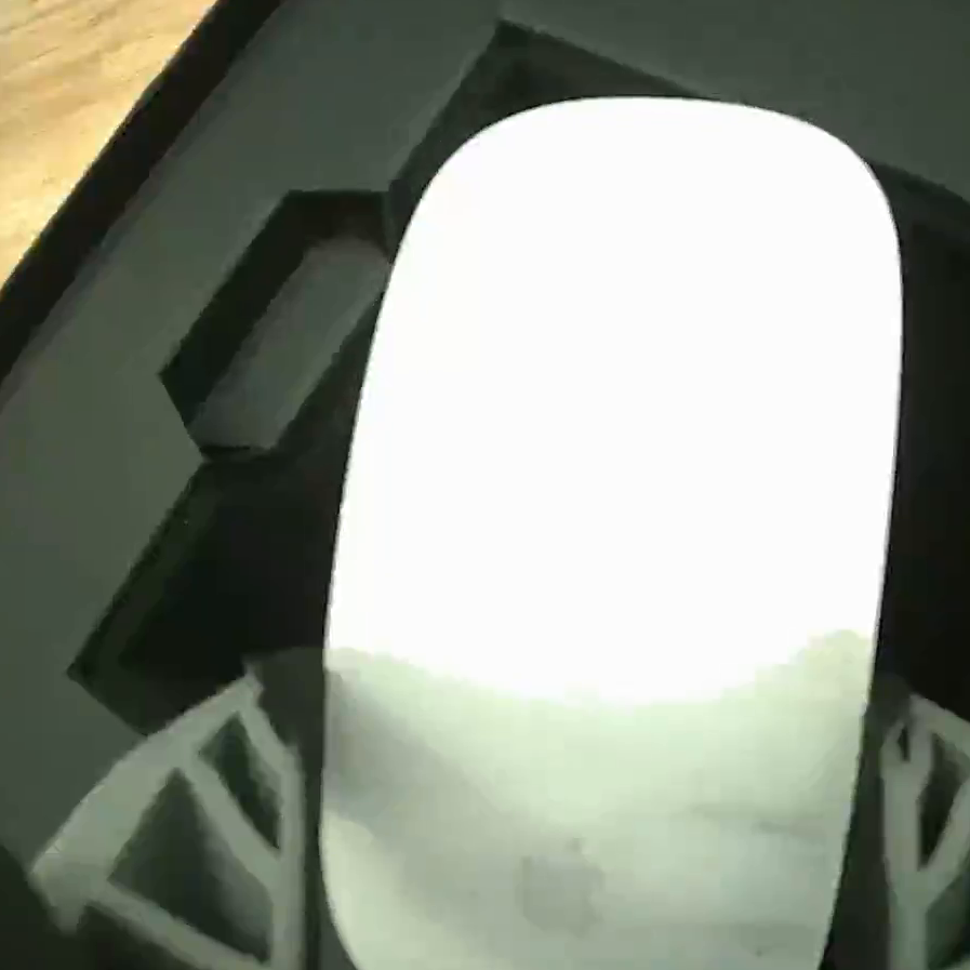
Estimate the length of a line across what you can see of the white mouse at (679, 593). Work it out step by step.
Physical span ≈ 5.7 cm
Edges: (334, 552), (878, 618)
Span in the image = √((878 - 334)² + (618 - 552)²) = 548 px
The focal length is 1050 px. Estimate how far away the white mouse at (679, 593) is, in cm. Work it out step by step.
Depth = focal length · physical span / span in the image = 1050 · 5.7 / 548 = 10.9 cm
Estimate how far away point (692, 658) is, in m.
0.102
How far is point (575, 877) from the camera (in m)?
0.103
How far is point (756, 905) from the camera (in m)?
0.102
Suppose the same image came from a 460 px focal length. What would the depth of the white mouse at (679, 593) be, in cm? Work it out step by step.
Depth = focal length · physical span / span in the image = 460 · 5.7 / 548 = 4.8 cm
